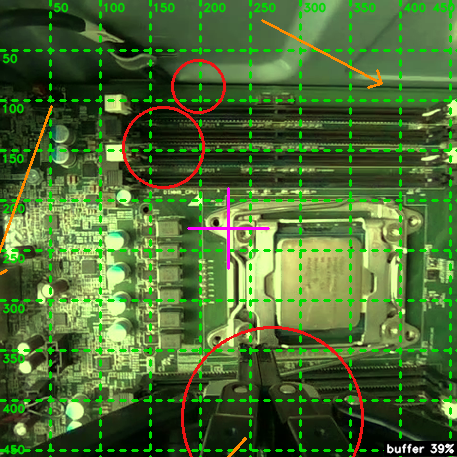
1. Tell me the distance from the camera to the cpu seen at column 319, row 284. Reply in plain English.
About 6.9 inches from the camera.
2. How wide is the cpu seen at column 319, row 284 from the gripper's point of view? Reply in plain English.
About 1.6 inches, judging by the image.
